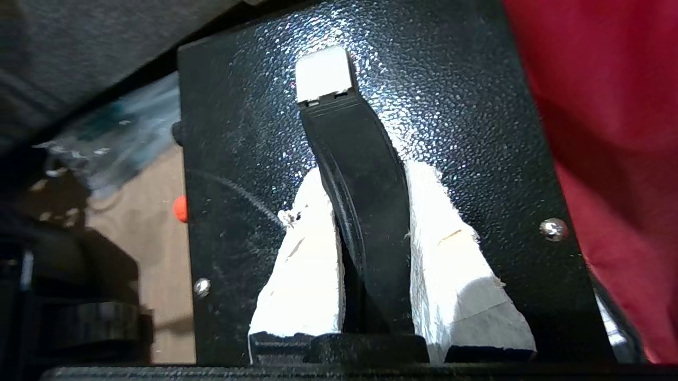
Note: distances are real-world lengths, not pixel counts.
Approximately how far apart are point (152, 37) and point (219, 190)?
1.726 feet

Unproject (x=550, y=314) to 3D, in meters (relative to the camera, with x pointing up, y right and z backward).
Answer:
(-0.040, 0.069, -0.111)

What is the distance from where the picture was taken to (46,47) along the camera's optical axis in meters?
0.509

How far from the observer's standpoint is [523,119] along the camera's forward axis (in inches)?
4.95

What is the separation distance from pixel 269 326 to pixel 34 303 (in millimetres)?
464

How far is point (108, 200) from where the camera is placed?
0.626 meters

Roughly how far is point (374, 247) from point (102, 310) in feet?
1.586

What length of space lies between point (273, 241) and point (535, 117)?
0.357 ft

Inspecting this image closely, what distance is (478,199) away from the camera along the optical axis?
0.124 metres

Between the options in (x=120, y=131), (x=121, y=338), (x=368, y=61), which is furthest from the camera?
(x=120, y=131)

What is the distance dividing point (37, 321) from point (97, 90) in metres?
0.393

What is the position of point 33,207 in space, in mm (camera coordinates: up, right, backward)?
(-31, -607, -675)

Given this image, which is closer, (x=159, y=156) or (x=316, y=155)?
(x=316, y=155)

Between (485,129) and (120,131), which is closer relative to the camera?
(485,129)

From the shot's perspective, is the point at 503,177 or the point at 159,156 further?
the point at 159,156

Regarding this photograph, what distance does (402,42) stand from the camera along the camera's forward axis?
14.3 cm

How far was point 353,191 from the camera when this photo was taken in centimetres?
10.9

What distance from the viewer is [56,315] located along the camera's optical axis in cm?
40.6

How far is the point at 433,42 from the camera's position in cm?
14.0

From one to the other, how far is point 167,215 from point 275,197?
52.8 cm

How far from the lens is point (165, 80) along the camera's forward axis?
23.40 inches

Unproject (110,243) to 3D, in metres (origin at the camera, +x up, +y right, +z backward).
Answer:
(-0.091, -0.402, -0.599)

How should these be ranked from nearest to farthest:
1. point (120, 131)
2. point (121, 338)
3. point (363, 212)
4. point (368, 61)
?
point (363, 212), point (368, 61), point (121, 338), point (120, 131)
